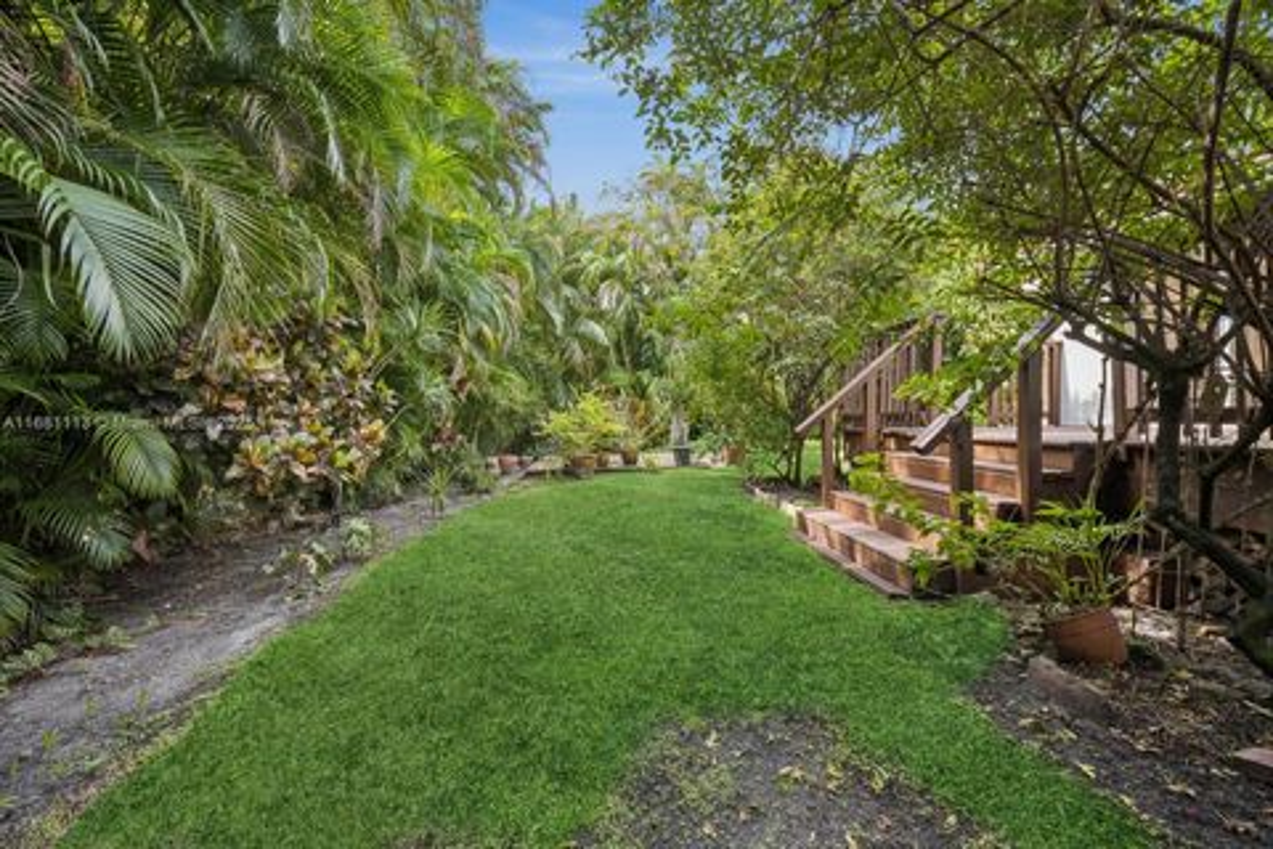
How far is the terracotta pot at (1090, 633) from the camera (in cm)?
274.0
